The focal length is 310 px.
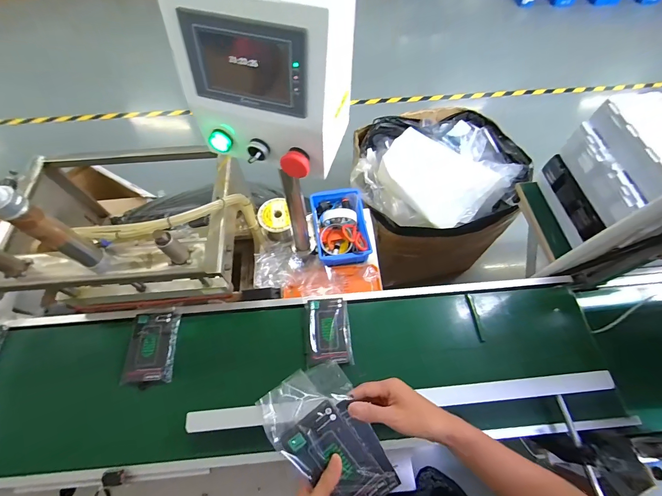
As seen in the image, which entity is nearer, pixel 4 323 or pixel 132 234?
pixel 132 234

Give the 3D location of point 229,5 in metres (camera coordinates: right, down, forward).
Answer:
(-0.099, -0.236, 0.303)

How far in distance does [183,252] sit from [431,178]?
80.5 cm

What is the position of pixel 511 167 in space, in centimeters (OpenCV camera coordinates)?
(63.0, -28.0, 108.7)

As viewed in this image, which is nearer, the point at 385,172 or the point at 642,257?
the point at 642,257

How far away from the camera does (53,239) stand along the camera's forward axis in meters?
0.415

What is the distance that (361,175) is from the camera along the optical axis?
3.377ft

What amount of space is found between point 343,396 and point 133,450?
41.3 centimetres

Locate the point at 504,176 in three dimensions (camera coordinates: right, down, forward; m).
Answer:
(0.596, -0.246, 1.067)

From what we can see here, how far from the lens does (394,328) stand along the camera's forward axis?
1.164m

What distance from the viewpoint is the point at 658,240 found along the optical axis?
22.04 inches

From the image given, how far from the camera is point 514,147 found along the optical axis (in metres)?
1.127

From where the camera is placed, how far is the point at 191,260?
51.1cm

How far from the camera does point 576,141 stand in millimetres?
736

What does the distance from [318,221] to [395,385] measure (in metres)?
0.502

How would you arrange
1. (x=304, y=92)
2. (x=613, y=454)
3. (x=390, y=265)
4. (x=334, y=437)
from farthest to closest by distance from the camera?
(x=390, y=265) > (x=613, y=454) > (x=334, y=437) > (x=304, y=92)

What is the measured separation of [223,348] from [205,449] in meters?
0.172

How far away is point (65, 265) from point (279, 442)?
0.441m

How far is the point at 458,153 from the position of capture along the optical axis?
3.587ft

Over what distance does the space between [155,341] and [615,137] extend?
3.407 ft

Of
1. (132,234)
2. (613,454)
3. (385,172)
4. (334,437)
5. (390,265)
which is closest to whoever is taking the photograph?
(334,437)

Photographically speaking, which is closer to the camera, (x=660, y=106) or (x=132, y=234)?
(x=132, y=234)

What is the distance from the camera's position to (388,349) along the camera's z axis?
117.3 cm
